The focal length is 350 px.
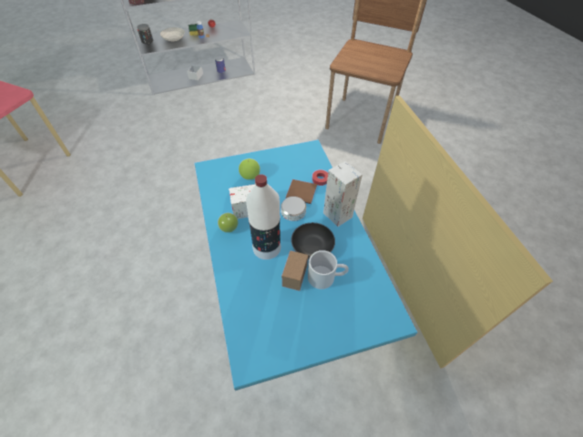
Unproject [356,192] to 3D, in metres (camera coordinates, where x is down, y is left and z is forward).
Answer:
(-0.080, -0.200, 1.084)

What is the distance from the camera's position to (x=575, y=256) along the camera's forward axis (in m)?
1.87

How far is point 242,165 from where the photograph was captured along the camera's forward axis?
1.25 m

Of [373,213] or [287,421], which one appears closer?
[287,421]

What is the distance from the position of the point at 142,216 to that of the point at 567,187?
101.10 inches

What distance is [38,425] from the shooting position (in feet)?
4.51

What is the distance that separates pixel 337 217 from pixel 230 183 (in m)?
0.42

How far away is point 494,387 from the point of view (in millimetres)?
1473

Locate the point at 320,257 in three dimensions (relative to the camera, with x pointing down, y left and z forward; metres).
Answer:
(0.113, -0.084, 1.030)

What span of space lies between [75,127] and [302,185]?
2.06 meters

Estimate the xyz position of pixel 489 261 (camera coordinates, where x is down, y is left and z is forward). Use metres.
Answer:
(0.132, -0.606, 1.078)

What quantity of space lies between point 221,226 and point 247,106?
177.7cm

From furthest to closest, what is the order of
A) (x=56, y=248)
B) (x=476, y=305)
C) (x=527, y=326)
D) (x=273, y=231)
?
(x=56, y=248), (x=527, y=326), (x=476, y=305), (x=273, y=231)

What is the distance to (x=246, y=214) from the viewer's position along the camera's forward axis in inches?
46.24

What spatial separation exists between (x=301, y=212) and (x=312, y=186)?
15.4 centimetres

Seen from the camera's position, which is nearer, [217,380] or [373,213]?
[217,380]

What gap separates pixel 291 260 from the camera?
1009 mm

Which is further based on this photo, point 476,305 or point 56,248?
point 56,248

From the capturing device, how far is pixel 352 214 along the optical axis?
117.2 cm

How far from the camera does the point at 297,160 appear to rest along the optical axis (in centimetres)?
135.9

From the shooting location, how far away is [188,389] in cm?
146.0

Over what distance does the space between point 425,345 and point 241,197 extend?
1086 mm

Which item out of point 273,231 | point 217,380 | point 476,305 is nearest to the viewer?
point 273,231
